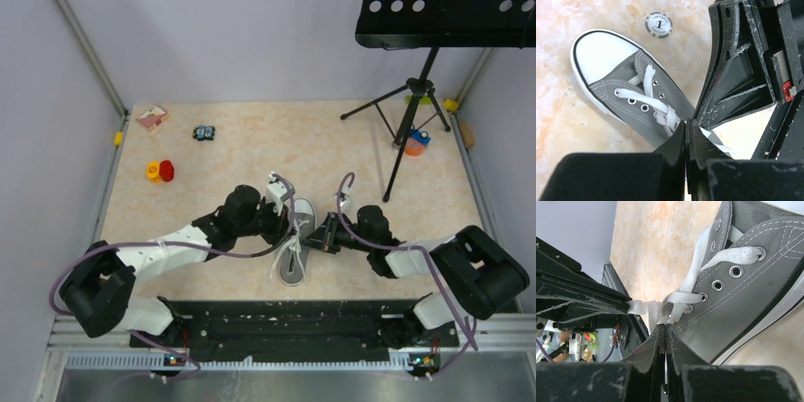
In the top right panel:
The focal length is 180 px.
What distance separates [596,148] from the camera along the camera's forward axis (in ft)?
0.750

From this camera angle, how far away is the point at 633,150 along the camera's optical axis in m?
0.238

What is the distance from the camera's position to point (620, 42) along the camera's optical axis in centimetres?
21.6

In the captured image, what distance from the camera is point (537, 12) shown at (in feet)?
0.781

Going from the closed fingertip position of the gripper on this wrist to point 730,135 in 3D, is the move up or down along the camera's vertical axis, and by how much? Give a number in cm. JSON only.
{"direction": "down", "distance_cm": 3.5}

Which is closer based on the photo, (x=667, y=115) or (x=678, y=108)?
(x=667, y=115)

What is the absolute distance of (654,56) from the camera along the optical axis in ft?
0.864

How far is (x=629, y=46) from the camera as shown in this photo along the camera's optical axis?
0.715ft

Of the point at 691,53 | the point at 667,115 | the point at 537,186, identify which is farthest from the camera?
the point at 691,53

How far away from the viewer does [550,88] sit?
22.8cm

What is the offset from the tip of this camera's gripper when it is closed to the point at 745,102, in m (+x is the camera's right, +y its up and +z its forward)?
(0.060, 0.017, 0.025)

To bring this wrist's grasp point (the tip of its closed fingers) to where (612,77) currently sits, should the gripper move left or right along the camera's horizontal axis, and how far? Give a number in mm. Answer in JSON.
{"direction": "left", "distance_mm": 77}

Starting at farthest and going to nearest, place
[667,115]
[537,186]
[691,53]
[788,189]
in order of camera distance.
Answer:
[691,53]
[537,186]
[667,115]
[788,189]

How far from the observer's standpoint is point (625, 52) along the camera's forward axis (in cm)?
21.1

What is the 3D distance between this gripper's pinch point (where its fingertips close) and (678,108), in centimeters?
6.6

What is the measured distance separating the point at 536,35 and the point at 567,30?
0.034m

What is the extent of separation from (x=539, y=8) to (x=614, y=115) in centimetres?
16.3

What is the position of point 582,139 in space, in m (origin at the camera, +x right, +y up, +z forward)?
(-0.103, -0.047, 0.227)

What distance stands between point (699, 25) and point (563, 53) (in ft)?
0.647

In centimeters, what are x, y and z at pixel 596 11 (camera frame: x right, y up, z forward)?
(-9.8, 12.1, 25.5)

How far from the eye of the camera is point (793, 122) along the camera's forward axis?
301 mm

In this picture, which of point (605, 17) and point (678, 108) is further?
point (605, 17)

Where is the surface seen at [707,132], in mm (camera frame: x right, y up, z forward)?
(39, -33, 186)

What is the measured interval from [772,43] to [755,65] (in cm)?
2.2

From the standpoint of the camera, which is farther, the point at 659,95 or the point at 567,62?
the point at 567,62

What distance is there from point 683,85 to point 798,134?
227 millimetres
